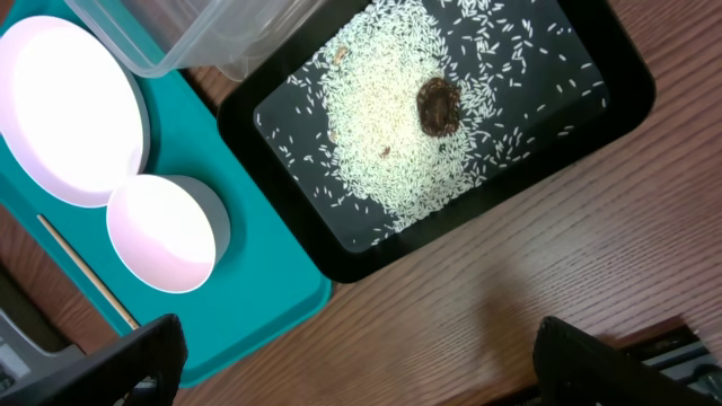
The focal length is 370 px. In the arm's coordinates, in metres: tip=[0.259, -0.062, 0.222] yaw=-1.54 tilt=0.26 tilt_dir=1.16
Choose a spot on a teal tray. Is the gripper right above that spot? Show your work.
Teal tray: pixel (266, 289)
Spot straight below the gripper: (423, 159)
Offset right in the picture ≈ -0.156 m
Offset up in the picture ≈ -0.149 m
Picture right, in the arm's axes = (cos(yaw), sin(yaw)) = (cos(-1.54), sin(-1.54)) = (0.031, -1.000)
Picture up, in the arm's axes = (-sin(yaw), cos(yaw)) = (1.000, 0.031)
Move = offset right × picture right + offset up × picture up = -0.156 × (0.031, -1.000) + (-0.149) × (1.000, 0.031) = (-0.154, 0.151) m
Target = tip + move = (0.259, -0.062) + (-0.154, 0.151) = (0.105, 0.089) m
Distance to move = √((-0.154)² + 0.151²) = 0.216 m
Lined up (within 0.02 m)? 0.216 ≥ 0.02, so no
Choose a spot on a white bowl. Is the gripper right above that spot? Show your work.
White bowl: pixel (169, 223)
Spot straight below the gripper: (423, 159)
Offset right in the picture ≈ -0.259 m
Offset up in the picture ≈ -0.081 m
Picture right, in the arm's axes = (cos(yaw), sin(yaw)) = (cos(-1.54), sin(-1.54)) = (0.031, -1.000)
Picture up, in the arm's axes = (-sin(yaw), cos(yaw)) = (1.000, 0.031)
Move = offset right × picture right + offset up × picture up = -0.259 × (0.031, -1.000) + (-0.081) × (1.000, 0.031) = (-0.089, 0.256) m
Target = tip + move = (0.259, -0.062) + (-0.089, 0.256) = (0.170, 0.194) m
Distance to move = √((-0.089)² + 0.256²) = 0.271 m
Lined up (within 0.02 m)? 0.271 ≥ 0.02, so no
